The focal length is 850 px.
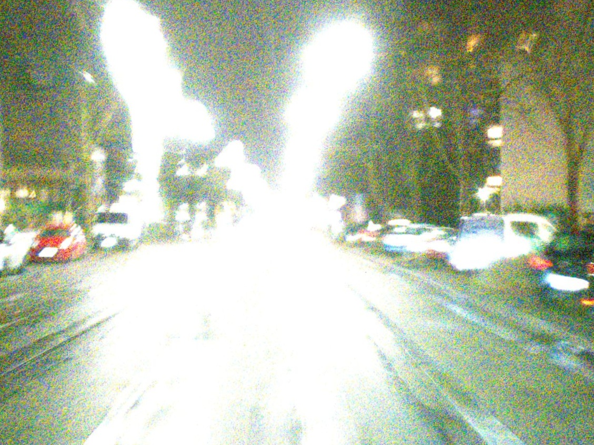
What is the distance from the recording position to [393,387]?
8.12 meters

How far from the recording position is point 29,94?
259 ft

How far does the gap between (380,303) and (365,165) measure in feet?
190

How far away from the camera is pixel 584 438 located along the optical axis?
6.39 meters

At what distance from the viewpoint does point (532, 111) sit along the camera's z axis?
52833mm

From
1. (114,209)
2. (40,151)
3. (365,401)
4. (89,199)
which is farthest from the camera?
(40,151)

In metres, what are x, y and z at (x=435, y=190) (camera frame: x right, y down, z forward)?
(10.60, -2.35, 64.79)

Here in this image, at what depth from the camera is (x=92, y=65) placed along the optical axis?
39824 millimetres

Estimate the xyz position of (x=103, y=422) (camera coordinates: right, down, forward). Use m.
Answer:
(-1.51, 1.49, 6.66)

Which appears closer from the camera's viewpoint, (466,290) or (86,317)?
(86,317)

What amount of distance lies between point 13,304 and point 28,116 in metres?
65.9

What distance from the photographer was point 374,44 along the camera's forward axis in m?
33.7

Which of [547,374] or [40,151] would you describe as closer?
[547,374]

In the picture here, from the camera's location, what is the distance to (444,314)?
47.4 ft

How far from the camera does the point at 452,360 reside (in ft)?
31.7

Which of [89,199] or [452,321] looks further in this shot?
[89,199]

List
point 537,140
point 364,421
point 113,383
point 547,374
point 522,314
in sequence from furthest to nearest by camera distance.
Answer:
point 537,140 → point 522,314 → point 547,374 → point 113,383 → point 364,421

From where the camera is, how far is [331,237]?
7425cm

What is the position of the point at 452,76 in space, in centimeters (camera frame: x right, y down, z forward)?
(593, -530, 3238)

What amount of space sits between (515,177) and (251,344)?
4516 cm

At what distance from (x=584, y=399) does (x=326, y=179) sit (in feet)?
220

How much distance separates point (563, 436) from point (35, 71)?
256ft

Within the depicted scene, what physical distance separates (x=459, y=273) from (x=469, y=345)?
517 inches
